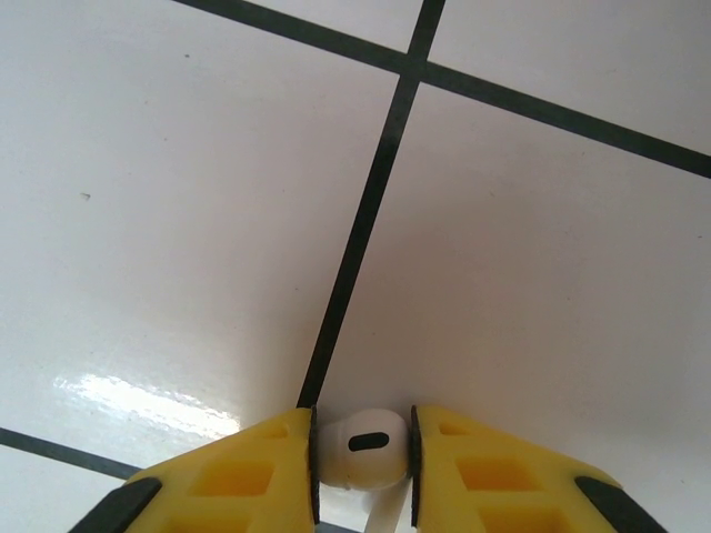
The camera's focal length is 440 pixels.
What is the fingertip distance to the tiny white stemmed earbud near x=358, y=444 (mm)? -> approx. 8 mm
